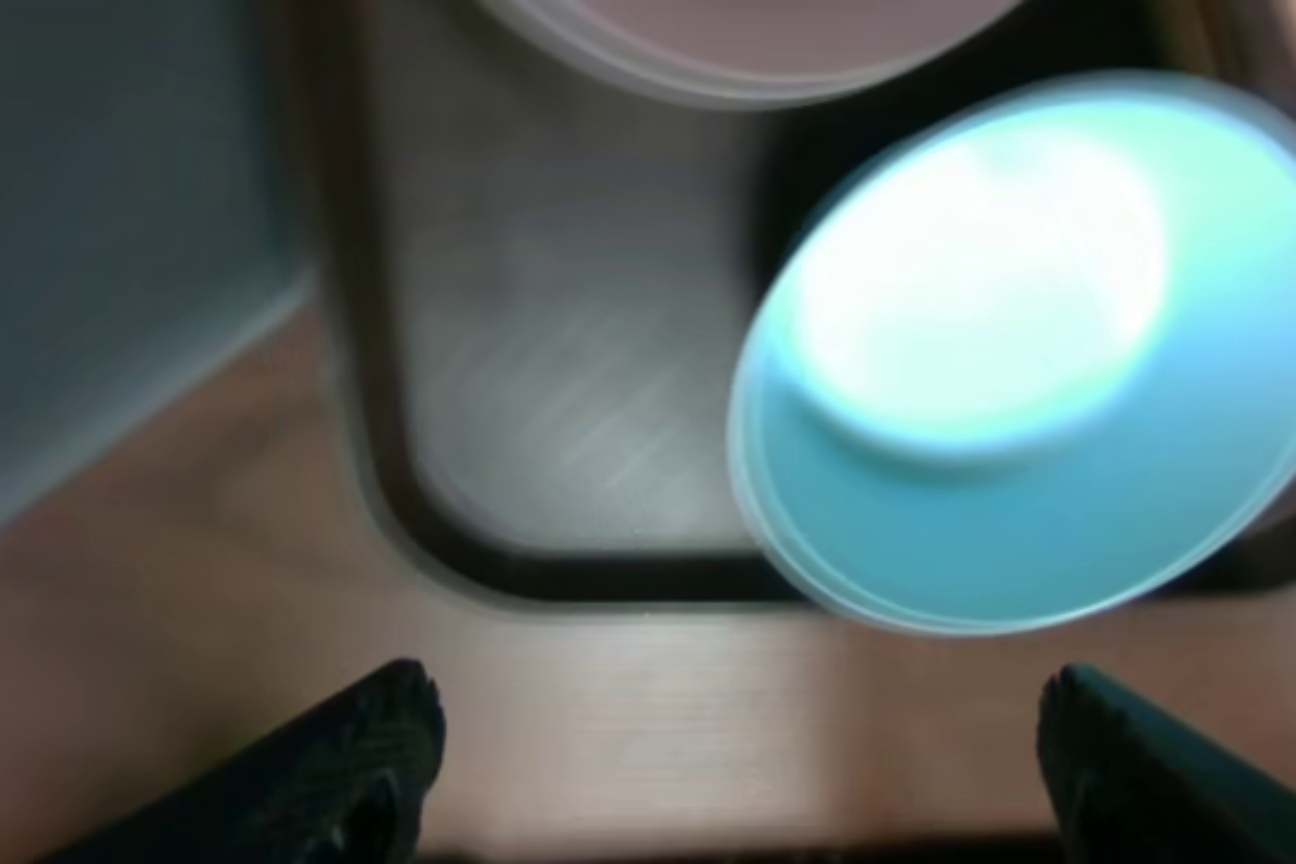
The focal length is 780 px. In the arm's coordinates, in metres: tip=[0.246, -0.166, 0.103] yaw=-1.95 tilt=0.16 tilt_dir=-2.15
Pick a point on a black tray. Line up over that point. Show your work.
Black tray: pixel (562, 217)
Going straight down, the gripper lands at: (659, 361)
Error right in the image ≈ -0.020 m
Error up in the image ≈ 0.036 m
Image right, in the arm's axes = (cos(yaw), sin(yaw)) = (cos(-1.95), sin(-1.95)) = (-0.370, -0.929)
Image up, in the arm's axes = (-sin(yaw), cos(yaw)) = (0.929, -0.370)
Move = error right × image right + error up × image up = -0.020 × (-0.370, -0.929) + 0.036 × (0.929, -0.370) = (0.041, 0.005) m
Target = tip + move = (0.246, -0.166) + (0.041, 0.005) = (0.287, -0.161) m
Distance to move = √(0.041² + 0.005²) = 0.041 m
Already lined up (within 0.02 m)? 0.041 ≥ 0.02, so no
